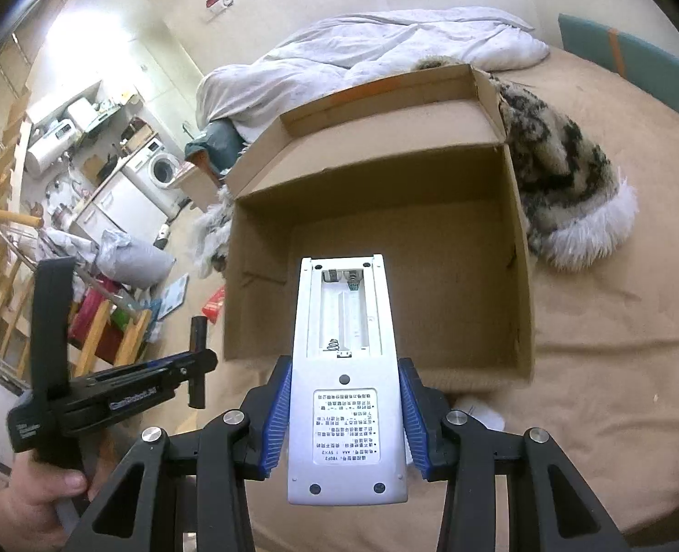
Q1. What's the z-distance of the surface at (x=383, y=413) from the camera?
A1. 9.4 cm

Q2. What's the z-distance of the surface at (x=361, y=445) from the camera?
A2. 8.7 cm

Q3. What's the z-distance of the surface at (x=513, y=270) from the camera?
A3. 22.0 cm

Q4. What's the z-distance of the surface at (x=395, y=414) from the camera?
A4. 9.4 cm

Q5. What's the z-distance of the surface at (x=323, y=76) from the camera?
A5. 53.3 cm

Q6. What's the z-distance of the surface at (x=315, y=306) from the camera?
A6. 12.7 cm

